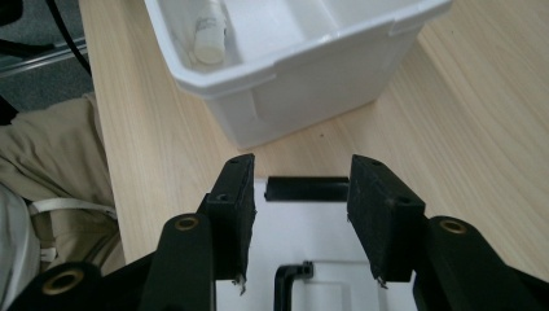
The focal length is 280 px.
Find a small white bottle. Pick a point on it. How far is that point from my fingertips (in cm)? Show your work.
Where the fingertips would meet: pixel (296, 177), depth ≈ 11.2 cm
Small white bottle: pixel (209, 35), depth ≈ 27.7 cm
Ahead = object depth - fingertip depth = 27.7 - 11.2 = 16.5 cm
Right of the fingertips ≈ -7.2 cm
Down from the fingertips ≈ -12.7 cm
Distance = sqrt(ahead^2 + right^2 + down^2) = sqrt(16.5^2 + (-7.2)^2 + (-12.7)^2) = 22.0 cm
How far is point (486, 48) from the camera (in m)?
0.30
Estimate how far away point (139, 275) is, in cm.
6.4
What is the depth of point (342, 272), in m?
0.21
